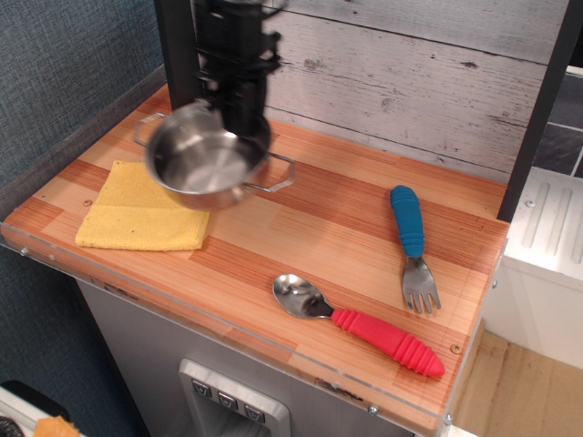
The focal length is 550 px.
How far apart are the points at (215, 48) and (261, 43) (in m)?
0.036
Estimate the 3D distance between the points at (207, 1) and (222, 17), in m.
0.016
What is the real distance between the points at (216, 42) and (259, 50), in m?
0.033
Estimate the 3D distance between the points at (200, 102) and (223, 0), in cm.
7.2
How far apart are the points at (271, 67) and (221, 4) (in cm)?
8.5
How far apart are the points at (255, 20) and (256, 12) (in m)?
0.006
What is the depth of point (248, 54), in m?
0.413
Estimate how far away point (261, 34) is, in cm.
41.9
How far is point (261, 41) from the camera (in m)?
0.423
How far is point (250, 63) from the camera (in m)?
0.418
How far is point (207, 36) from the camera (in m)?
0.417
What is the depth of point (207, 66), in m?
0.403
